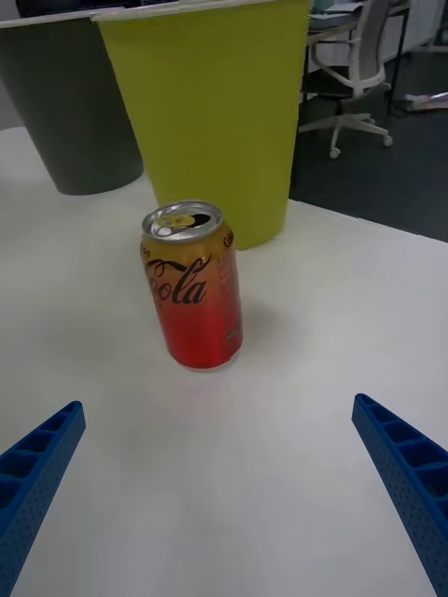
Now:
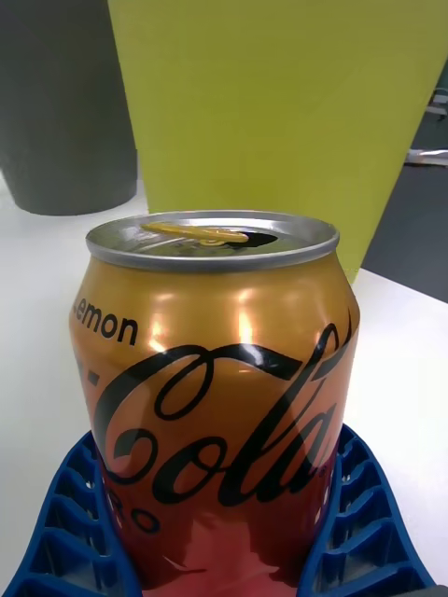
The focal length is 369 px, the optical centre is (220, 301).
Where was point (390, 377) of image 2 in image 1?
[308, 261]
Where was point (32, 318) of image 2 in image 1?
[87, 254]
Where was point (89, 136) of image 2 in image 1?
[105, 132]
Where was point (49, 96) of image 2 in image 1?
[76, 108]
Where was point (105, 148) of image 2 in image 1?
[118, 139]
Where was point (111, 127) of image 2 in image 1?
[120, 123]
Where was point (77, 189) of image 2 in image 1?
[102, 172]
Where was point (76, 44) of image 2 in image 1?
[90, 71]
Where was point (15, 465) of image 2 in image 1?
[93, 318]
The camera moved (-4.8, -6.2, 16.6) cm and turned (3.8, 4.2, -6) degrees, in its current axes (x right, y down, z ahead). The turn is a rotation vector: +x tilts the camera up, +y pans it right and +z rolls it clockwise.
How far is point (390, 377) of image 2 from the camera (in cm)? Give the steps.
Match in image 1: (308, 261)
Lens distortion: small
With the camera's turn undone = (308, 261) rotated by (-3.8, -4.2, 6) degrees = (282, 294)
Parallax in x = 282 - 390 = -108 px
Pixels from centre = 282 - 220 = 62 px
Depth = (focal length · move right - pixels from centre · move ahead) / parallax = (369 · (-4.8) - 62 · 16.6) / (-108) = (-1771.2 - 1029.2) / (-108) = -2800.4 / (-108) = 25.9 cm
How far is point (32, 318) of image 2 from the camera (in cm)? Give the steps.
Match in image 1: (87, 254)
Lens distortion: small
With the camera's turn undone = (87, 254) rotated by (-3.8, -4.2, 6) degrees = (61, 262)
Parallax in y = 262 - 318 = -56 px
Pixels from centre = 262 - 301 = -39 px
Depth = (focal length · move down - pixels from centre · move ahead) / parallax = (369 · (-6.2) - (-39) · 16.6) / (-56) = (-2287.8 - (-647.4)) / (-56) = -1640.4 / (-56) = 29.3 cm
